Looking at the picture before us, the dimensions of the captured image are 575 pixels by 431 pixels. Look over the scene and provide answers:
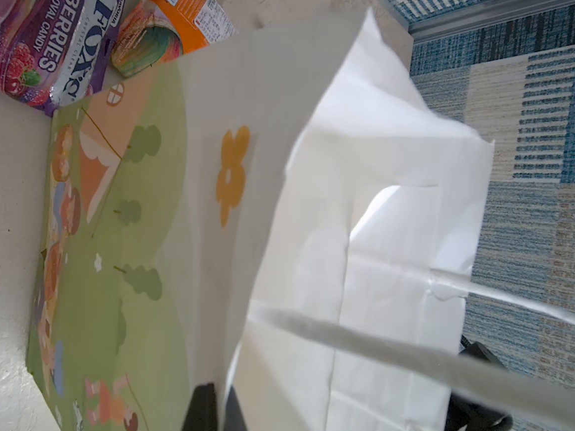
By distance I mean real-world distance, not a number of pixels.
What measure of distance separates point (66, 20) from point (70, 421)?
24.1 cm

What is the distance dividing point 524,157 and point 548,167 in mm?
37

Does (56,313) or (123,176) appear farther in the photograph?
(56,313)

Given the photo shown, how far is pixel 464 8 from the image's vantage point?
0.741 m

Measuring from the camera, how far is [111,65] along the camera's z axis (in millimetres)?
278

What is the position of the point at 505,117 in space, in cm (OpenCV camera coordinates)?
(38.7, -16.9, 72.1)

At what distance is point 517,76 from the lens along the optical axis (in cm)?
71.3

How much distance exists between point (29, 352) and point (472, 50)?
0.873m

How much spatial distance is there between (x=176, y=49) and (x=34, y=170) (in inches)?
6.62

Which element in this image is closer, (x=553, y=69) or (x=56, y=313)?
(x=56, y=313)

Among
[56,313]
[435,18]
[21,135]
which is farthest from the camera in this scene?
[435,18]

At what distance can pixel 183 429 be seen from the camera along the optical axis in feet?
0.240

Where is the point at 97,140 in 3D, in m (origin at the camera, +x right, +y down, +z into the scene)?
(-0.100, -0.037, 0.159)

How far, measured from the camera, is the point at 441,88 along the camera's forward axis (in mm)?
788

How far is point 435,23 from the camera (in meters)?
0.772

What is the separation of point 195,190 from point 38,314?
212 mm

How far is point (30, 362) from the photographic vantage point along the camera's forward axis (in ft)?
0.756

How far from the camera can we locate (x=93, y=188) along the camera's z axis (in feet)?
0.514

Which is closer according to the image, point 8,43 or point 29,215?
point 8,43

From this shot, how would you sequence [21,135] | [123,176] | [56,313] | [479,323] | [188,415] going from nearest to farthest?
[188,415], [123,176], [56,313], [21,135], [479,323]

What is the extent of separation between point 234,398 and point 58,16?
25.3cm

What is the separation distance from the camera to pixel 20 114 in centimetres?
22.7

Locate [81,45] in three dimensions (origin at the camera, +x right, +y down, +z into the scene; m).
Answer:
(-0.155, -0.121, 0.224)
